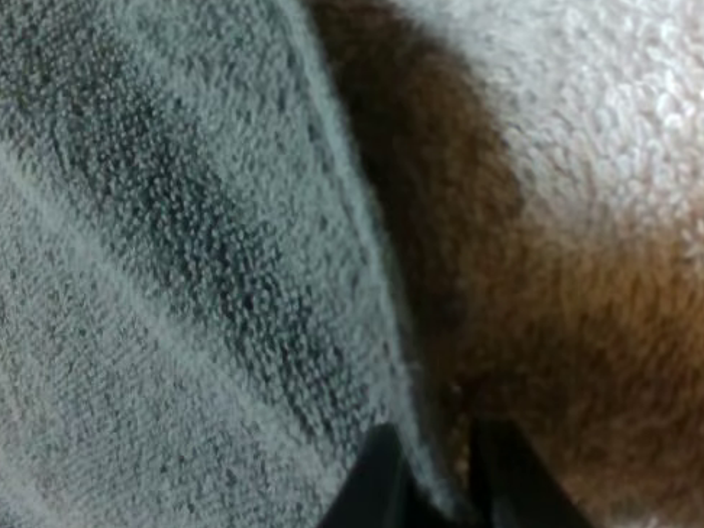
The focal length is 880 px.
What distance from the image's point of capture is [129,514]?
7.43 inches

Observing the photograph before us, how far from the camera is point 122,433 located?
182 mm

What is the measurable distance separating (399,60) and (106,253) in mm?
66

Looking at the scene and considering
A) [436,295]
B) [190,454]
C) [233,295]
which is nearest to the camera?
[436,295]

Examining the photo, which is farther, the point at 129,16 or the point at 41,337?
the point at 41,337

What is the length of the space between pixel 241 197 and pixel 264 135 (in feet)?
0.040

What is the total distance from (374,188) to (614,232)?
1.30 inches

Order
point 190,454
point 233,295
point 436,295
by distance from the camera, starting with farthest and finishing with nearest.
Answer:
point 190,454 > point 233,295 > point 436,295

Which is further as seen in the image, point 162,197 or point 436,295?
point 162,197

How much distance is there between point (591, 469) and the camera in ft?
0.408

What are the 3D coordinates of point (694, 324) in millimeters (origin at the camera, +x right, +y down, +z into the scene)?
(43, 8, 108)

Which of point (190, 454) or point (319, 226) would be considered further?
point (190, 454)

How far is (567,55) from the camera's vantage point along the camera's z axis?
0.360ft

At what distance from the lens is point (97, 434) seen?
0.188 meters

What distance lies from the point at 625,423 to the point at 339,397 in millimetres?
42

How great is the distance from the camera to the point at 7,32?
0.524 feet

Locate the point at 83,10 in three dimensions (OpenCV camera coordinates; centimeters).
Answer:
(-4.3, -4.1, 14.7)

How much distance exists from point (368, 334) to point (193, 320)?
3.9 cm

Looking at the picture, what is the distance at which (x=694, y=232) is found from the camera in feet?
0.344

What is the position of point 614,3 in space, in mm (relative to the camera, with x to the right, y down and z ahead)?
(31, -31, 104)

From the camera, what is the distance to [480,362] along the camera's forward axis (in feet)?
0.387

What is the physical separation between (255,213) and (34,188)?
2.08 inches

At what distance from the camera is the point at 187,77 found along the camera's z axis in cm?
13.5
